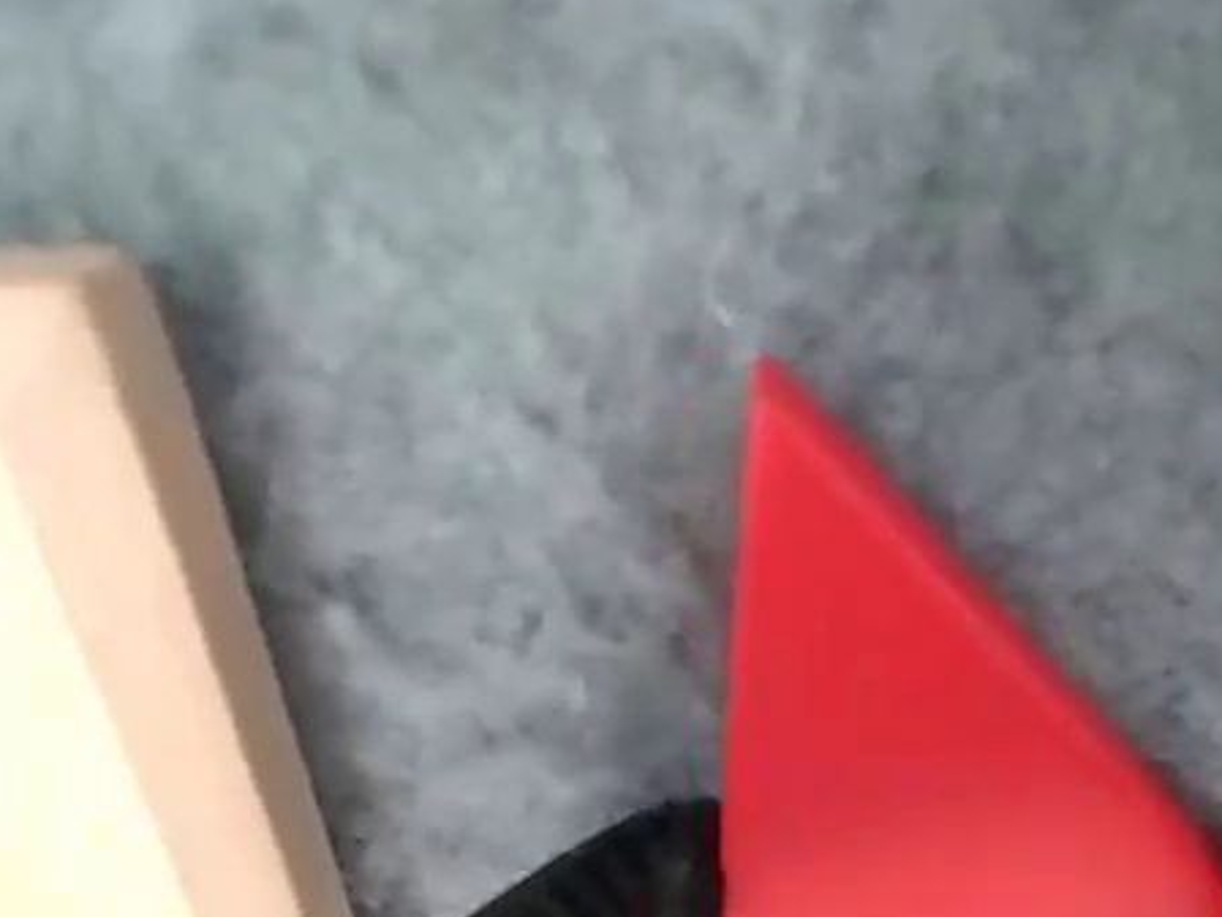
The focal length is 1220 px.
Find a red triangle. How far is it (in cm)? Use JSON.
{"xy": [921, 795], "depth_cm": 10.9}
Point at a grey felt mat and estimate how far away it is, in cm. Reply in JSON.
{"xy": [442, 333], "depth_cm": 9.3}
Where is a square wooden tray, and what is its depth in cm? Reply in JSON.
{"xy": [200, 659], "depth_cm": 9.6}
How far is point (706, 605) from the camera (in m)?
0.107
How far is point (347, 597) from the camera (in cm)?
10.6
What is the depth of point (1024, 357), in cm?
9.4
